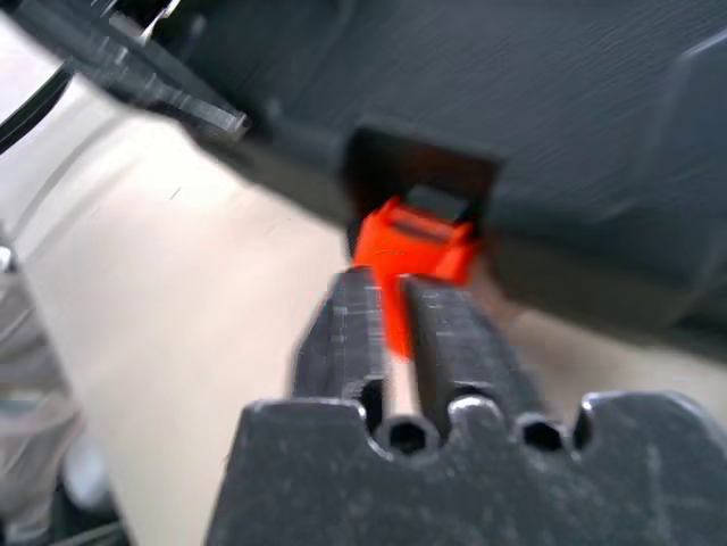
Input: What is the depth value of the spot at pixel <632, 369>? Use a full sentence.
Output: From the lens, the spot at pixel <632, 369> is about 0.114 m away.
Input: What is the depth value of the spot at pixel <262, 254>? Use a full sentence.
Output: From the lens, the spot at pixel <262, 254> is about 0.162 m away.
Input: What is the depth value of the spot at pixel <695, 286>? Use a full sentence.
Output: From the lens, the spot at pixel <695, 286> is about 0.079 m away.
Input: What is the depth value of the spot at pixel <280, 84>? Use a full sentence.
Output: From the lens, the spot at pixel <280, 84> is about 0.113 m away.
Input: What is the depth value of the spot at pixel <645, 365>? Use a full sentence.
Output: From the lens, the spot at pixel <645, 365> is about 0.114 m away.
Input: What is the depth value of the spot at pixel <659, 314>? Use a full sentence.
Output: From the lens, the spot at pixel <659, 314> is about 0.091 m away.
